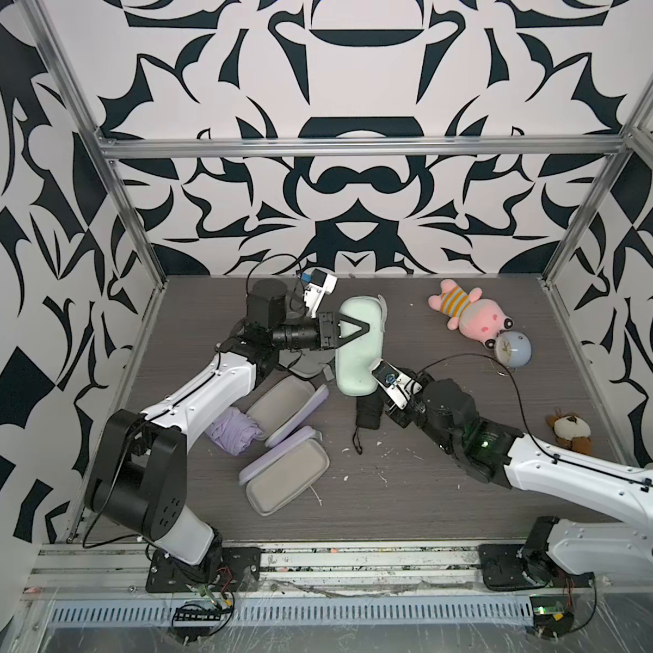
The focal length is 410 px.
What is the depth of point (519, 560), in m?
0.75
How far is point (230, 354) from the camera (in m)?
0.62
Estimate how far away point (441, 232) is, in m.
1.17
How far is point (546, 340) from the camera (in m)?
1.08
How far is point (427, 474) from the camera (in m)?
0.87
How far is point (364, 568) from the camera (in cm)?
76.2
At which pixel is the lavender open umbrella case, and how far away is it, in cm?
(279, 475), 85.3 cm
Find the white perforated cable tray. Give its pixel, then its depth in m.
(284, 615), 0.713 m
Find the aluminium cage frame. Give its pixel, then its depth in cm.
(622, 148), 93.6 cm
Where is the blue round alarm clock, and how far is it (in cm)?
(513, 350), 97.3 cm
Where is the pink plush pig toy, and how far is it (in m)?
(466, 311), 1.070 m
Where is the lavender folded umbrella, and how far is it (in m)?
(232, 427), 0.870 m
